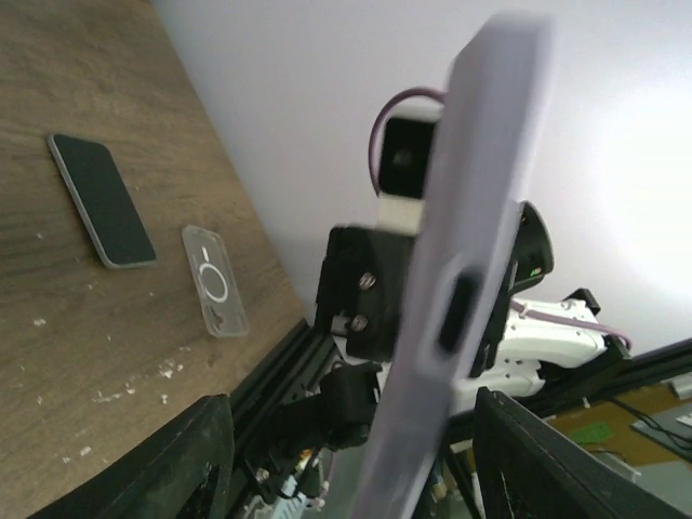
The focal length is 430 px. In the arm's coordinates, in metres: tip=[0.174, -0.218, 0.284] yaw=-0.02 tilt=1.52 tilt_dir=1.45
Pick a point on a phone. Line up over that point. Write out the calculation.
Phone: pixel (88, 167)
Going straight down, the gripper lands at: (353, 417)
Error right in the picture: about -0.077 m
Error up in the picture: about 0.354 m
Picture right, in the arm's axes = (cos(yaw), sin(yaw)) = (cos(-0.02), sin(-0.02)) = (1.000, -0.020)
Picture up, in the arm's axes = (-sin(yaw), cos(yaw)) = (0.020, 1.000)
Move = error right * picture right + error up * picture up = -0.077 * (1.000, -0.020) + 0.354 * (0.020, 1.000) = (-0.070, 0.356) m
Goal = tip + move = (0.174, -0.218) + (-0.070, 0.356) = (0.104, 0.138) m
Distance to move = sqrt((-0.070)^2 + 0.356^2) = 0.363 m
Lined up to begin with (within 0.02 m)? 0.363 >= 0.02, so no
